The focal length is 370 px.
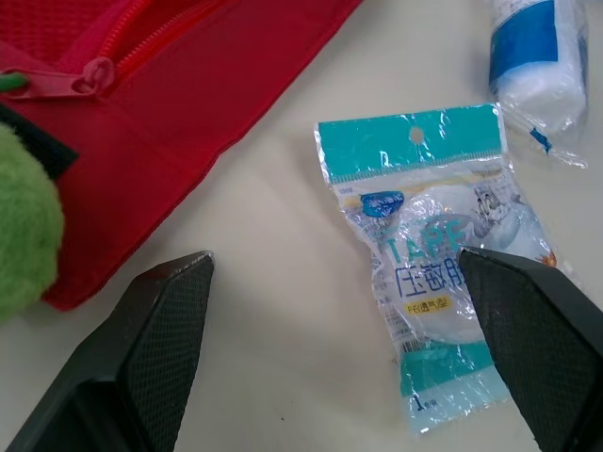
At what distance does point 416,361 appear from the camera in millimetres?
104

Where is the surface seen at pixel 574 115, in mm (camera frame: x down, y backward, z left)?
(-45, -148, -110)

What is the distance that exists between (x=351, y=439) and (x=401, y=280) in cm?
4.5

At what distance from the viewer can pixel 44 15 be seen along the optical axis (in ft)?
0.336

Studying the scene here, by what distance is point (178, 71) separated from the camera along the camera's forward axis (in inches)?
4.37

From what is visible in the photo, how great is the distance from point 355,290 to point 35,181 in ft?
0.274

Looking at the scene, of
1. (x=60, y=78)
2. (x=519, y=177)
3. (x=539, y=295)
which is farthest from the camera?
(x=519, y=177)

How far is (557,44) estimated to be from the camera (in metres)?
0.146

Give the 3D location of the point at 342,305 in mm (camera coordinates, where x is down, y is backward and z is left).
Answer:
(23, -107, -11)

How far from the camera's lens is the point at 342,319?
0.348 feet

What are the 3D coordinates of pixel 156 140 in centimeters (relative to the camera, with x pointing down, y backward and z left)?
(-2.4, -10.3, 4.1)

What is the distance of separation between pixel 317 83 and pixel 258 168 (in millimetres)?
44

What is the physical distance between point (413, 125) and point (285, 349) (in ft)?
0.272

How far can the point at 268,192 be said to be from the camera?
11.2 centimetres

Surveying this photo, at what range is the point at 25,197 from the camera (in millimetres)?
68

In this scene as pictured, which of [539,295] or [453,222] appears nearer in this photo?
[539,295]

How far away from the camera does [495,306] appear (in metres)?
0.085

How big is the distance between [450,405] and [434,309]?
26 millimetres

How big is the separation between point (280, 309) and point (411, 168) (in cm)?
6.3

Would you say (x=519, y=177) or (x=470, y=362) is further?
(x=519, y=177)

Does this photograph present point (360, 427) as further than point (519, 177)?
No

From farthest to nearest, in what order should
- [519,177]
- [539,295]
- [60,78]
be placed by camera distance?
1. [519,177]
2. [60,78]
3. [539,295]

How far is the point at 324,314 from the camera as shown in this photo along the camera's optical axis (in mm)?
105
